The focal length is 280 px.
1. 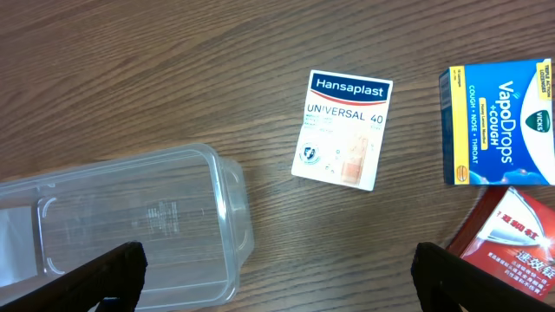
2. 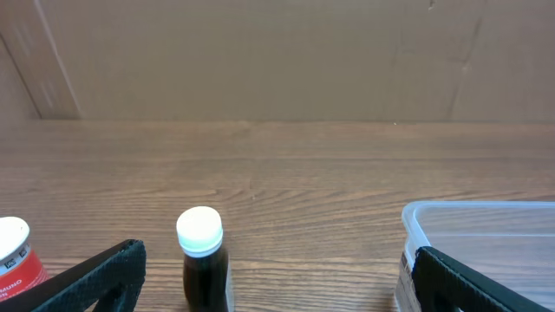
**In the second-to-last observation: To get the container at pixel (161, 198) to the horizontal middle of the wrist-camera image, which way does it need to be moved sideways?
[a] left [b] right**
b

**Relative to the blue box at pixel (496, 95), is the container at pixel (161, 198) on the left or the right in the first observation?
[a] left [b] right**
a

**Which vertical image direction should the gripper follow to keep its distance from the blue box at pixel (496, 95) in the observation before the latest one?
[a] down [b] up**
a

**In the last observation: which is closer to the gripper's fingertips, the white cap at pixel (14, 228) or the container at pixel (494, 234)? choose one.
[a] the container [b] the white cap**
b

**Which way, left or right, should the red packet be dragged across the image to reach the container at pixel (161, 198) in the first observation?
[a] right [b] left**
b

